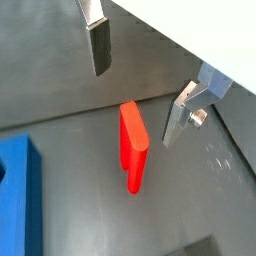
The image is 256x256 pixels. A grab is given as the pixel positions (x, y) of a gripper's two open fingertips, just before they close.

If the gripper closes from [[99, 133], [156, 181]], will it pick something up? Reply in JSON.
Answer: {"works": false, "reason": "slips"}

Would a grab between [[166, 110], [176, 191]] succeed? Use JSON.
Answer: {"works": false, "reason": "misses"}

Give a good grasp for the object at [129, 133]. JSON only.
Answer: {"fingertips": [[110, 120], [155, 171]]}

